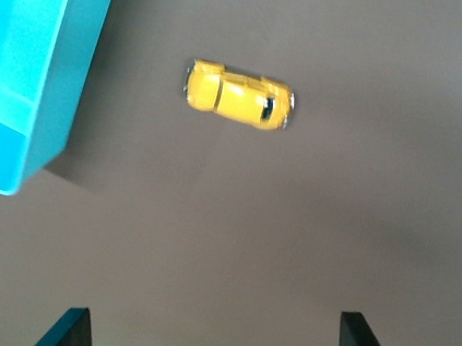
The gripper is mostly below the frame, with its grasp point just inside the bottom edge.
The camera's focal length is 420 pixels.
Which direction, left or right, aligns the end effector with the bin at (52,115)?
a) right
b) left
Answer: b
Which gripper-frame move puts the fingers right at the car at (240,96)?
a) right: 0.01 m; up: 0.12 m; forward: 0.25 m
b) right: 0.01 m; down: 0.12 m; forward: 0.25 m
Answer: a
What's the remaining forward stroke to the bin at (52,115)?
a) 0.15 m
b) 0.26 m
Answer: b
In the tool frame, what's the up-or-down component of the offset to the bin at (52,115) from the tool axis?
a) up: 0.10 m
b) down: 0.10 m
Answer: a
